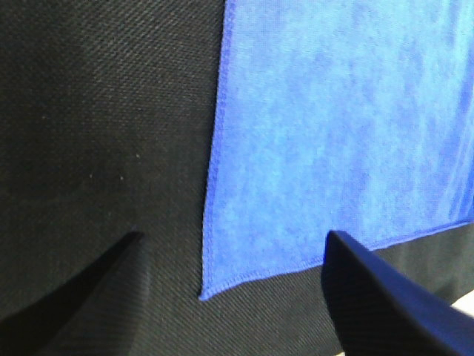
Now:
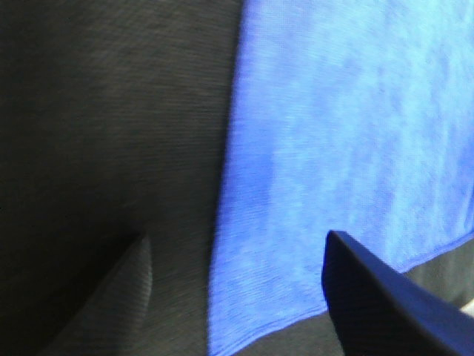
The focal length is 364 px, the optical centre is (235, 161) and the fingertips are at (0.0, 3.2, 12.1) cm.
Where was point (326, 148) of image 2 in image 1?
[302, 128]
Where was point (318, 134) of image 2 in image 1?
[294, 115]
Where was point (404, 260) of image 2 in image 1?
[383, 238]
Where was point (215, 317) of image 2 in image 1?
[206, 257]
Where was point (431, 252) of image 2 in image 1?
[411, 234]
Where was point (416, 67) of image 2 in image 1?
[388, 63]
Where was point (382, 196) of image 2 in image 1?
[358, 176]
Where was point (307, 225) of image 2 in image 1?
[287, 192]
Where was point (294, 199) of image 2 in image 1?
[273, 168]
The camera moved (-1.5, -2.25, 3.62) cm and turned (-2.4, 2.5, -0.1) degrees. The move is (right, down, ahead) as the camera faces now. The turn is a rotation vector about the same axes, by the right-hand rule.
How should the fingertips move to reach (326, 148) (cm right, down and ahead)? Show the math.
In image 1: (302, 128)
Lens distortion: small
With the camera's turn undone = (302, 128) rotated by (2.4, -2.5, 0.1) degrees = (286, 113)
Parallax in x = 286 - 326 = -40 px
Pixels from centre = 286 - 235 = 51 px
Depth = (focal length × move right - pixels from centre × move ahead) / parallax = (364 × (-1.5) - 51 × 3.62) / (-40) = (-546 - 184.62) / (-40) = -730.62 / (-40) = 18.3 cm
Right of the camera = (x - centre x) × depth / focal length = (326 - 235) × 18.3 / 364 = 4.6 cm
Down from the camera = (y - centre y) × depth / focal length = (148 - 161) × 18.3 / 364 = -0.7 cm
From the fingertips = (right, down, depth) - fingertips = (4.6, -0.7, 18.3) - (0.0, 3.2, 12.1) = (4.6, -3.9, 6.2) cm
Between the fingers? no
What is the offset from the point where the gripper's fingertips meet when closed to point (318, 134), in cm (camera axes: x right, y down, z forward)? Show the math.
In image 1: (294, 115)
Lens distortion: small
With the camera's turn undone = (294, 115) rotated by (2.4, -2.5, 0.1) degrees = (278, 100)
Parallax in x = 278 - 318 = -40 px
Pixels from centre = 278 - 235 = 43 px
Depth = (focal length × move right - pixels from centre × move ahead) / parallax = (364 × (-1.5) - 43 × 3.62) / (-40) = (-546 - 155.66) / (-40) = -701.66 / (-40) = 17.5 cm
Right of the camera = (x - centre x) × depth / focal length = (318 - 235) × 17.5 / 364 = 4.0 cm
Down from the camera = (y - centre y) × depth / focal length = (134 - 161) × 17.5 / 364 = -1.3 cm
From the fingertips = (right, down, depth) - fingertips = (4.0, -1.3, 17.5) - (0.0, 3.2, 12.1) = (4.0, -4.5, 5.4) cm
Between the fingers? no
